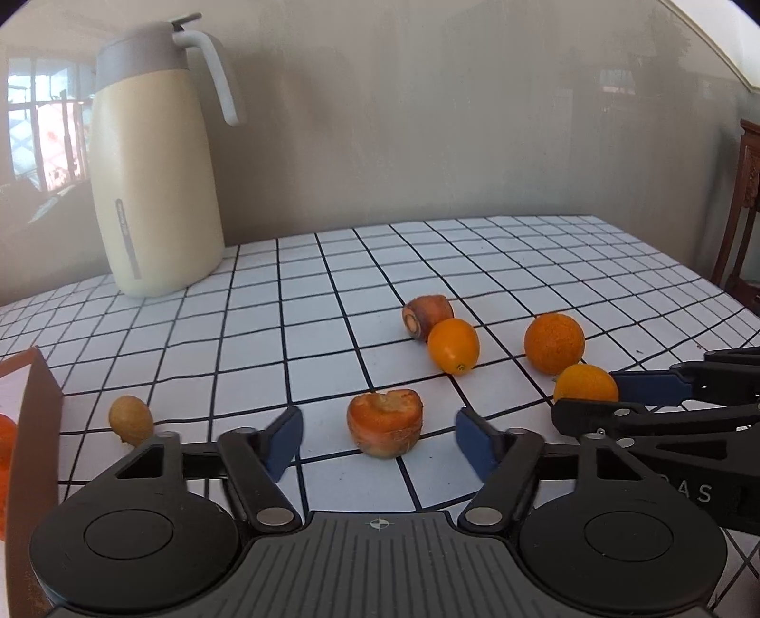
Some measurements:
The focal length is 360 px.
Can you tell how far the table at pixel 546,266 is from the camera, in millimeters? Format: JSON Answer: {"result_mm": 346}
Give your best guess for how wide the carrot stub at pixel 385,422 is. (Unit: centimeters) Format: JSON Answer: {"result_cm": 3.4}
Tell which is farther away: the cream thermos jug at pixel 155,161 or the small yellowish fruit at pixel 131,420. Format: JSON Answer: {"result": "cream thermos jug"}
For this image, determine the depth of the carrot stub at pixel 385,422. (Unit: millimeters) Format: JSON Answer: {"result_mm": 153}
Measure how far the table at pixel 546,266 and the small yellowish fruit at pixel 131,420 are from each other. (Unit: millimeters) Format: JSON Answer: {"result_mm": 385}
